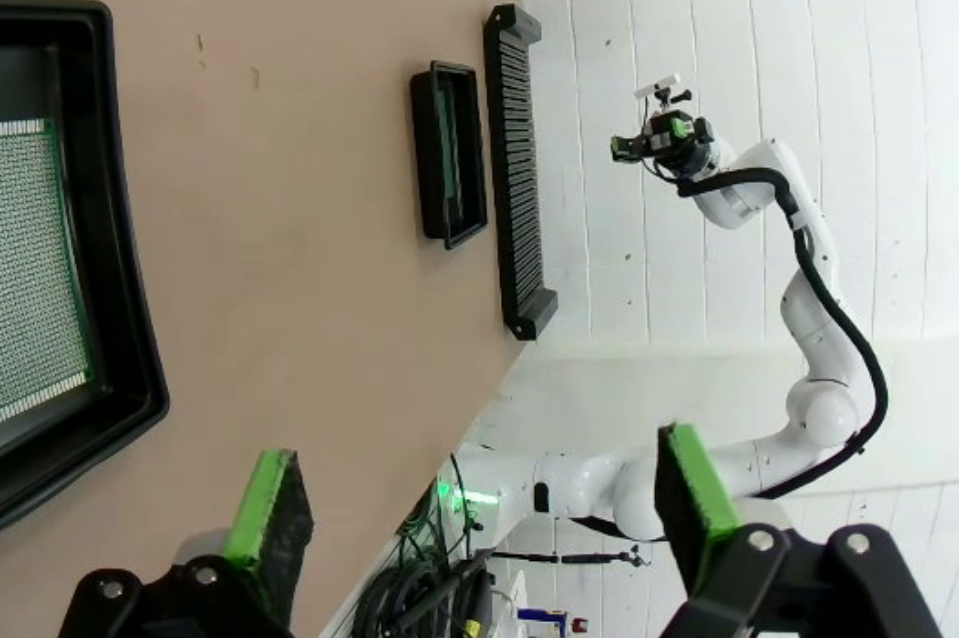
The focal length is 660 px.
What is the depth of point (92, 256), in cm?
25.5
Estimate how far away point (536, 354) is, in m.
2.21
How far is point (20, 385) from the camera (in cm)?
21.9
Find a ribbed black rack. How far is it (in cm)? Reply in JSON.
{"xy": [511, 30], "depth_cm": 88.5}
